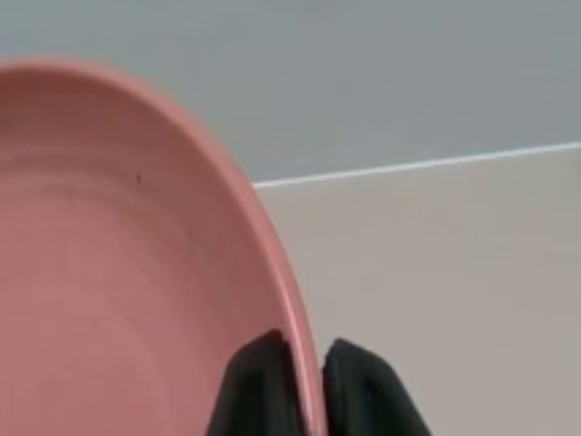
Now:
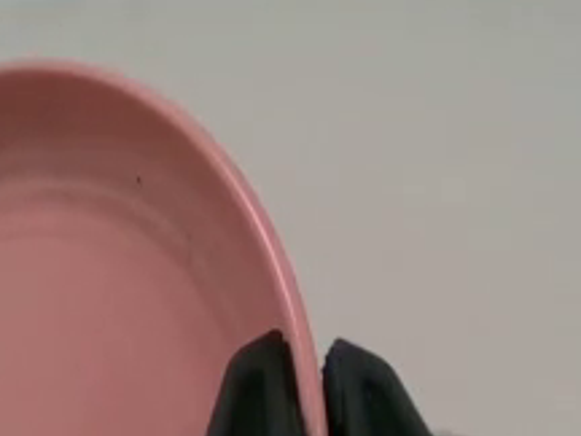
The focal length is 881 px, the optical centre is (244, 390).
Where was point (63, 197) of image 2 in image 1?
moved
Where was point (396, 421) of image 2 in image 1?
on the gripper
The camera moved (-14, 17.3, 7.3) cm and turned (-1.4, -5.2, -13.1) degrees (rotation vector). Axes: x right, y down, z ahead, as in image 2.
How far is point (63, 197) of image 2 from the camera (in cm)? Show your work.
Same point in image 1: it moved, so can't triangulate
Depth by eye ≈ 16.8 cm
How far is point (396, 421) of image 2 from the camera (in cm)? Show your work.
Same point in image 1: it moves with the camera, so can't triangulate
Depth by eye ≈ 10.3 cm
